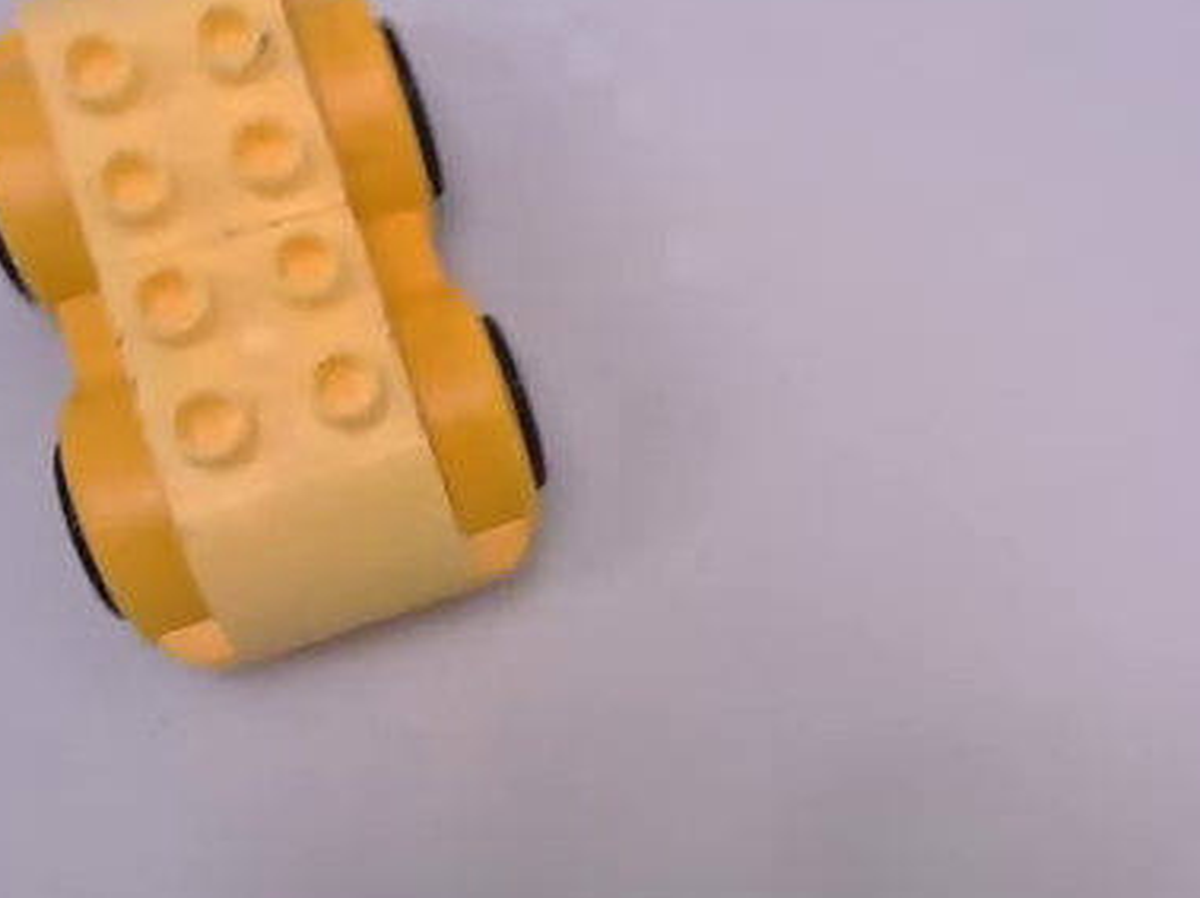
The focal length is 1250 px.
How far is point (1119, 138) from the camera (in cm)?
22.1
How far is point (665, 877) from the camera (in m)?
0.185
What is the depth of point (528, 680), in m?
0.187
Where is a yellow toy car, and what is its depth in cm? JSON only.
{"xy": [271, 350], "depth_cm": 15.1}
